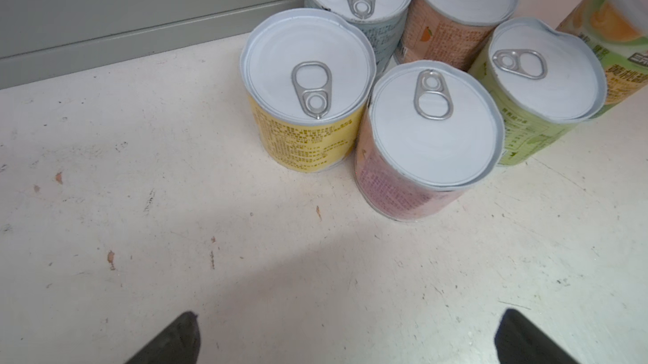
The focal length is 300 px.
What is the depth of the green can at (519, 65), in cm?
17.7
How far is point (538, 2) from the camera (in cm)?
30.4
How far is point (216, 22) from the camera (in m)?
0.231
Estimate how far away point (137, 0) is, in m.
0.196
